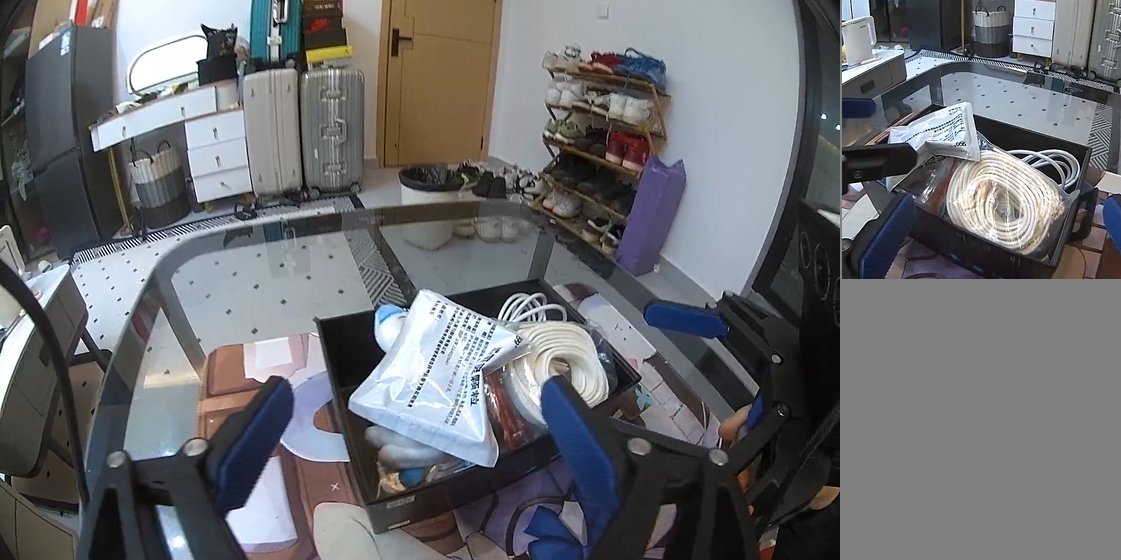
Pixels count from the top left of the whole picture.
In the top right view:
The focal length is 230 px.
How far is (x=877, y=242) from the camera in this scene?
7.2 centimetres

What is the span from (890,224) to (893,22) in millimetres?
3000

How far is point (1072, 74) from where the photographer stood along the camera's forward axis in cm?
171.6

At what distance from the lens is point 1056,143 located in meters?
0.208

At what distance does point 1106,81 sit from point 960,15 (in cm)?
156.7

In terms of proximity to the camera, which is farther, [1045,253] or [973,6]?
[973,6]

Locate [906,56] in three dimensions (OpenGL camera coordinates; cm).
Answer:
(-81.7, 86.5, -225.6)

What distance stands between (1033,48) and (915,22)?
1.331 m

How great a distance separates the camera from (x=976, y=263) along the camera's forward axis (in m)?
0.155

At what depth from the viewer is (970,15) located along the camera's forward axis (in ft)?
7.109

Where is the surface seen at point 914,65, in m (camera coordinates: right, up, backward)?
(-0.619, 0.652, -1.952)

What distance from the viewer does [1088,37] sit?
59.33 inches

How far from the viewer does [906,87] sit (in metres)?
0.514

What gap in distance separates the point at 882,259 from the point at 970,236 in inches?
2.61

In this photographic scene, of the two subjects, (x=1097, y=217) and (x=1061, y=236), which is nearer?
(x=1061, y=236)

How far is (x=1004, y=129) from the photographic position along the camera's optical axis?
0.234m

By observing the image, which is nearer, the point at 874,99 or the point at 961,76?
the point at 874,99
